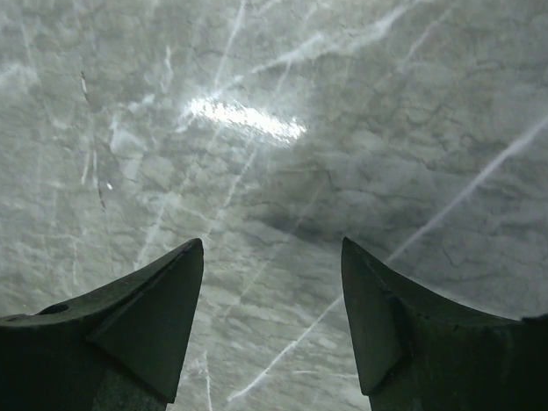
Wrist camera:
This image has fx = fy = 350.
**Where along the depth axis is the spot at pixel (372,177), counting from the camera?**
0.135 meters from the camera.

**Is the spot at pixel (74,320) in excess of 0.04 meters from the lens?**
yes

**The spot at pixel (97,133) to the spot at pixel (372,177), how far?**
They're about 0.147 meters apart.

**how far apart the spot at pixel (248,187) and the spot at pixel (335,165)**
That's roughly 0.044 meters.

